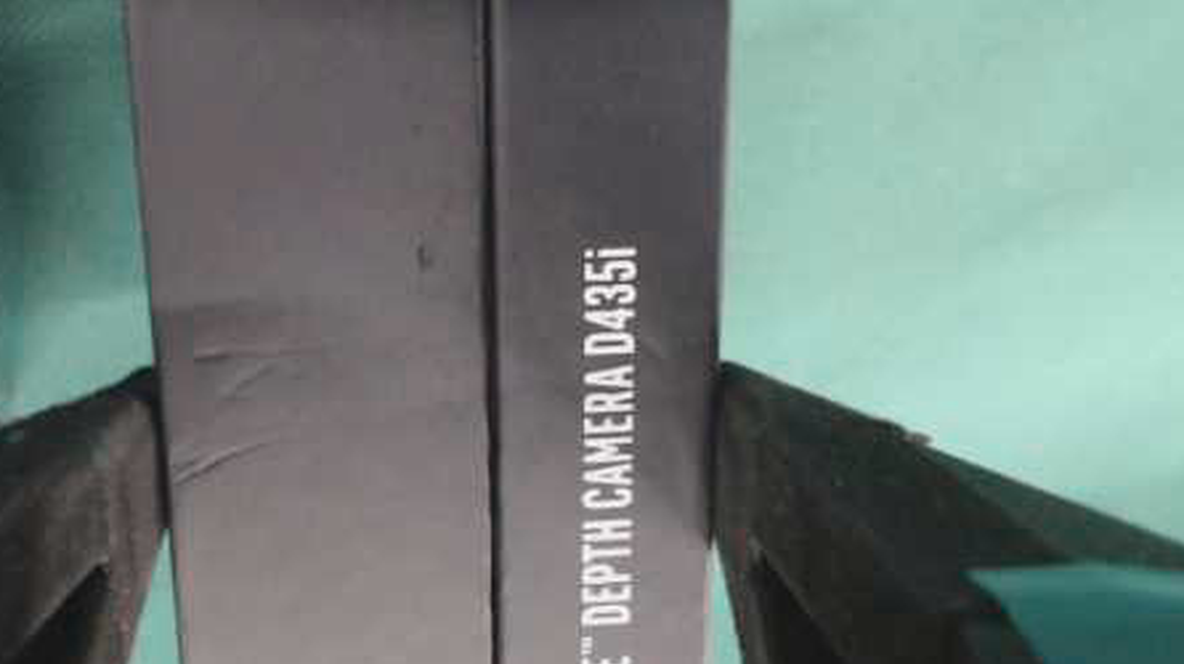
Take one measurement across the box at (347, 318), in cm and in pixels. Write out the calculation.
Real size ≈ 2.9 cm
Edges: (156, 322), (483, 316)
Size in pixels = √((483 - 156)² + (322 - 316)²) = 327 px
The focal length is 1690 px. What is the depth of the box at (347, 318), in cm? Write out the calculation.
Distance = focal length × real size / size in pixels = 1690 × 2.9 / 327 = 15.0 cm
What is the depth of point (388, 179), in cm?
14.7
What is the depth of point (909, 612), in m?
0.106
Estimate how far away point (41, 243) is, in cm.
26.4
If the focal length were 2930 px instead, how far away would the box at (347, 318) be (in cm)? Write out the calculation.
Distance = focal length × real size / size in pixels = 2930 × 2.9 / 327 = 26.0 cm
